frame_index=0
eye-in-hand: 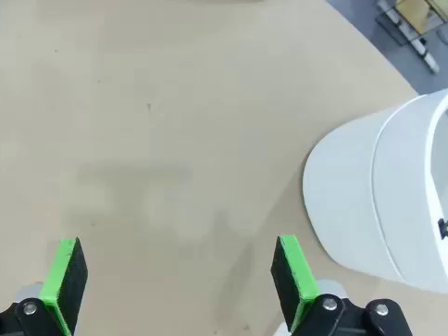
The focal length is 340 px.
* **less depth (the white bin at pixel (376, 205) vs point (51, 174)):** white bin at pixel (376, 205)
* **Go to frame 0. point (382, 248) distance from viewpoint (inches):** 8
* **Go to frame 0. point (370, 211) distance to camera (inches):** 8
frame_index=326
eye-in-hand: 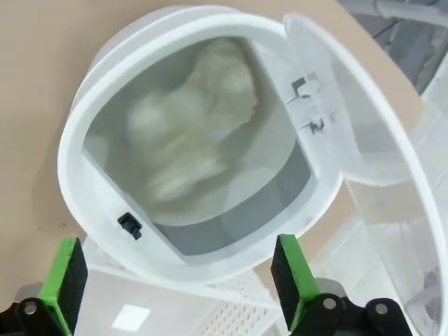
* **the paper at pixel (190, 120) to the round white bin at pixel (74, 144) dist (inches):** 6
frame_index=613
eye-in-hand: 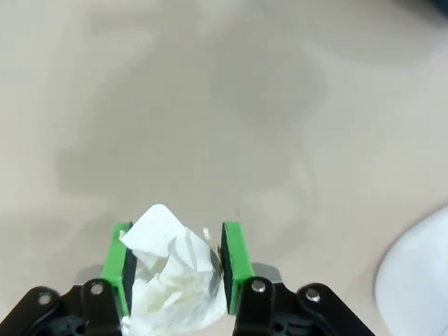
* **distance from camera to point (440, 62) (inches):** 8
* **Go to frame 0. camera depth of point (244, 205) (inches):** 10
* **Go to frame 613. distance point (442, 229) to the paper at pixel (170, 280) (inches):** 8
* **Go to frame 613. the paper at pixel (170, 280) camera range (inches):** 5
